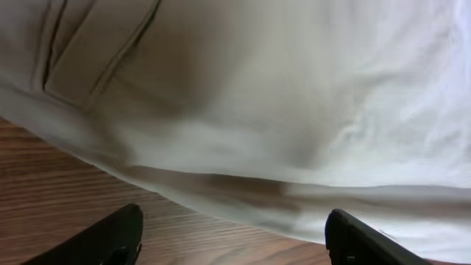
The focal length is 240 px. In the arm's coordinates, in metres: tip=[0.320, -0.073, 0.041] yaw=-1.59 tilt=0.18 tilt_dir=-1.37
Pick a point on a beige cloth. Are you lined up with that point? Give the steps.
Beige cloth: at (298, 95)
Spot straight below the gripper: (220, 155)
Gap right in the picture ≈ 0.045 m
Gap up in the picture ≈ 0.035 m
Picture right, in the arm's axes = (cos(yaw), sin(yaw)) = (cos(-1.59), sin(-1.59)) = (-0.019, -1.000)
Picture up, in the arm's axes = (-sin(yaw), cos(yaw)) = (1.000, -0.019)
Move = gap right × picture right + gap up × picture up = 0.045 × (-0.019, -1.000) + 0.035 × (1.000, -0.019) = (0.034, -0.046) m
Goal = tip + move = (0.320, -0.073) + (0.034, -0.046) = (0.354, -0.119) m
Distance to move = √(0.034² + (-0.046)²) = 0.057 m
Lined up (within 0.02 m)? 0.057 ≥ 0.02, so no
